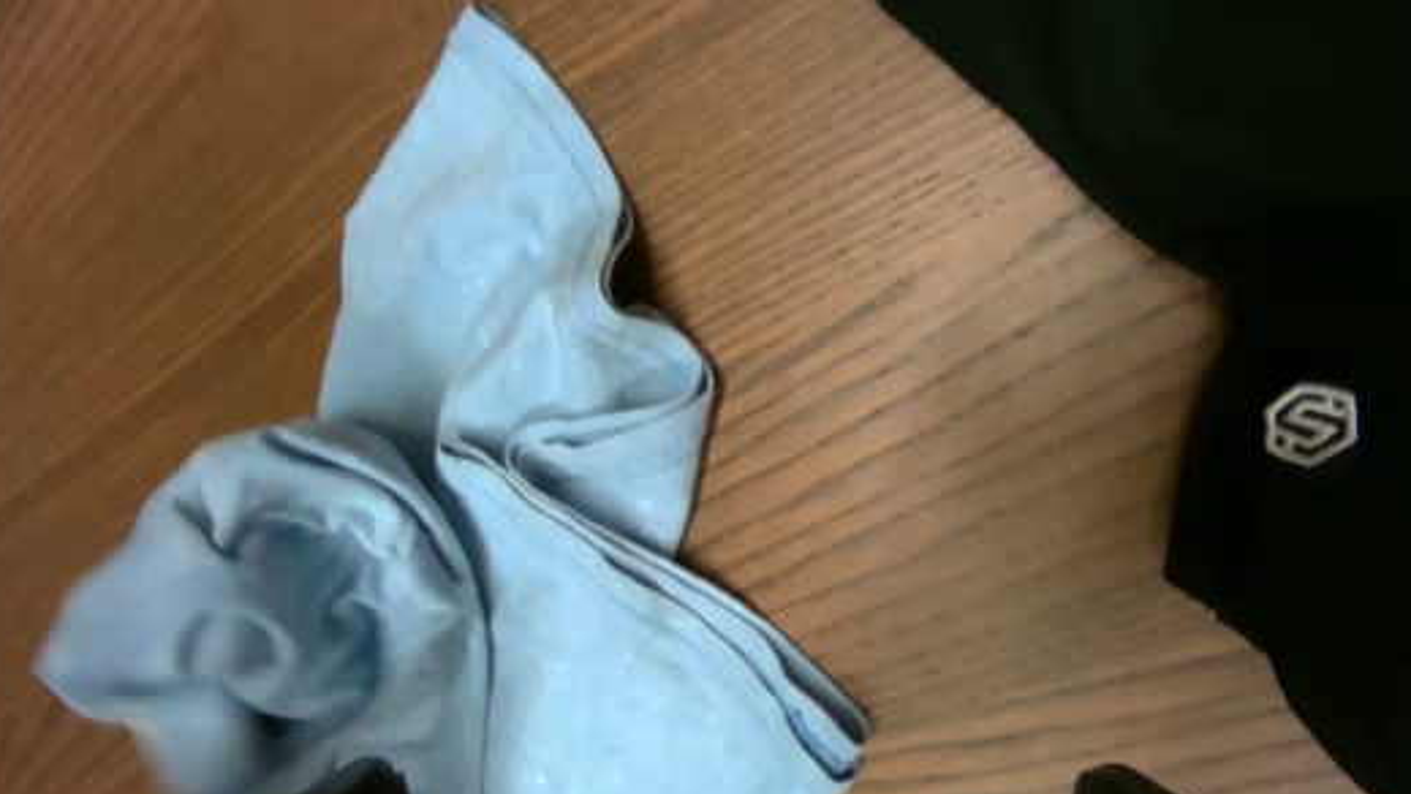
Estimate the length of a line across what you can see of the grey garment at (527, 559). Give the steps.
True size ≈ 22.3 cm
Edges: (321, 404), (836, 792)
Size in pixels = sqrt((836 - 321)^2 + (792 - 404)^2) = 645 px
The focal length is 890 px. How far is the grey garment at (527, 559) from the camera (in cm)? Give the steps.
Distance from the camera = focal length * true size / size in pixels = 890 * 22.3 / 645 = 30.8 cm
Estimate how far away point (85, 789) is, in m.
0.435
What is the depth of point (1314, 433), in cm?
19.0
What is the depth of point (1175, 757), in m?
0.238
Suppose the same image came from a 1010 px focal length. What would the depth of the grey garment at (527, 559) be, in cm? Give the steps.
Distance from the camera = focal length * true size / size in pixels = 1010 * 22.3 / 645 = 34.9 cm
